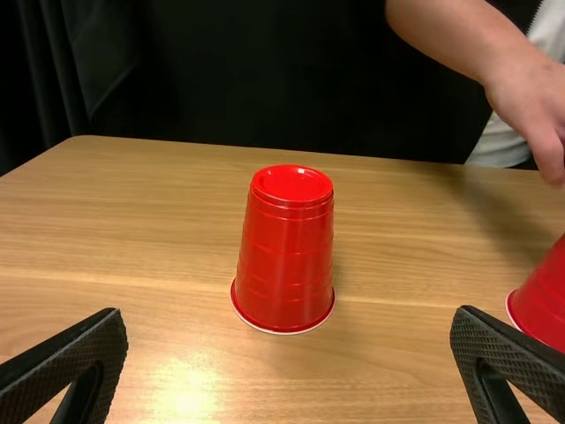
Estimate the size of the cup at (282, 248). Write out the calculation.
Physical span ≈ 13.5 cm
Edge pixels: (282, 165), (282, 333)
Apparent span = 333 - 165 = 168 px
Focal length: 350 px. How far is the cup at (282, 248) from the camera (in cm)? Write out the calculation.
Depth = focal length · physical span / apparent span = 350 · 13.5 / 168 = 28.1 cm
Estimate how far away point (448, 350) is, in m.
0.273
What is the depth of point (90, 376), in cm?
6.7
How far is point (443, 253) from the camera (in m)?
0.384
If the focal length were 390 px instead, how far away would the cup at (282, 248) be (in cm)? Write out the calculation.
Depth = focal length · physical span / apparent span = 390 · 13.5 / 168 = 31.3 cm
